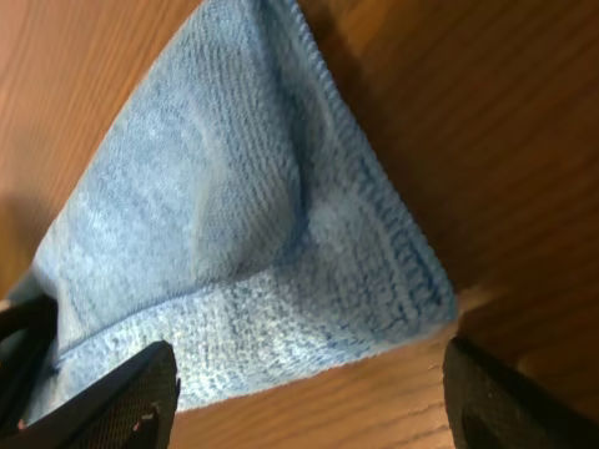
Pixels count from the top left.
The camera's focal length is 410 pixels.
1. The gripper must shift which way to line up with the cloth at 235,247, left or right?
It's left for the cloth at 235,247.
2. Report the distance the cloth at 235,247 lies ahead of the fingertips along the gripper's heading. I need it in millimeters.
33 mm along the approach axis.
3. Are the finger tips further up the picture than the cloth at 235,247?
No.
